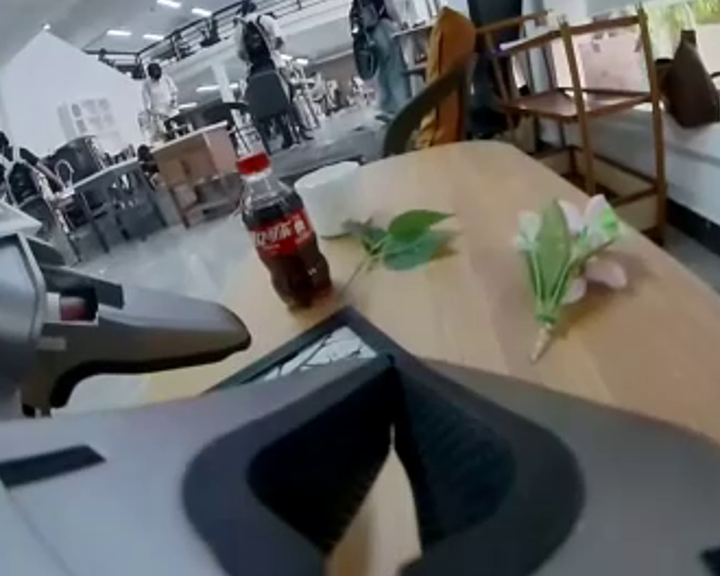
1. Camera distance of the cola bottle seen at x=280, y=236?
11.8 inches
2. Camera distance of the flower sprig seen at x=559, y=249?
8.7 inches
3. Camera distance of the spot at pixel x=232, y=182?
106.4 inches
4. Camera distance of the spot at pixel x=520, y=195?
15.8 inches
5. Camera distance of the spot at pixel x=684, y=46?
16.8 inches
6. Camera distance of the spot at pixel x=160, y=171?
99.8 inches
